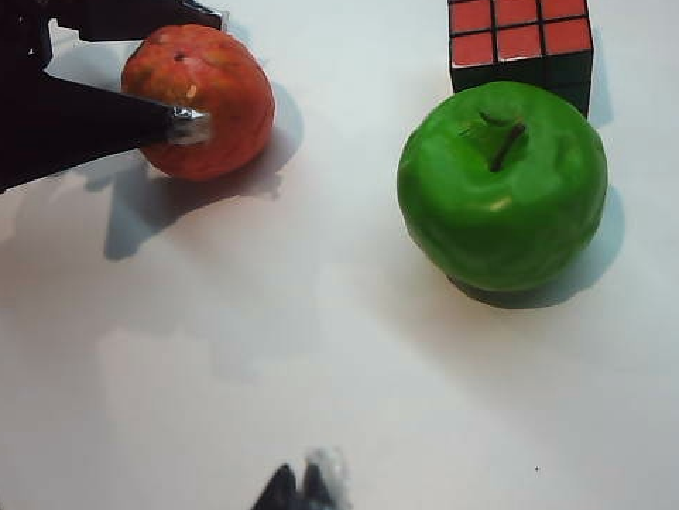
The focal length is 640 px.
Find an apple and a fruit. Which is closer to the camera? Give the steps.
Apple: pixel (503, 171), depth ≈ 22.8 cm
Fruit: pixel (189, 65), depth ≈ 29.5 cm
Depths: 22.8 < 29.5
Closer: apple
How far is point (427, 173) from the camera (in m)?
0.235
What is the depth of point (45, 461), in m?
0.297
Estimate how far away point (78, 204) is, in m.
0.363
